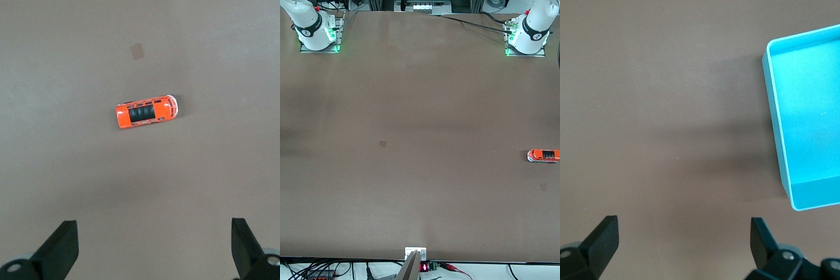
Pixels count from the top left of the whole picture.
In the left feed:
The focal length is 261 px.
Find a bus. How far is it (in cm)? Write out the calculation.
Pixel: (146, 110)
Opposite edges: (117, 117), (177, 106)
Size in the image = sqrt((177 - 117)^2 + (117 - 106)^2) = 61 px
Physical size: about 12.3 cm
Depth = focal length * physical size / size in the image = 261 * 12.3 / 61 = 52.6 cm
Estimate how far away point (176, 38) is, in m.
0.534
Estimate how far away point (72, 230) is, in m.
0.144
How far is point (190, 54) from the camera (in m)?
0.538
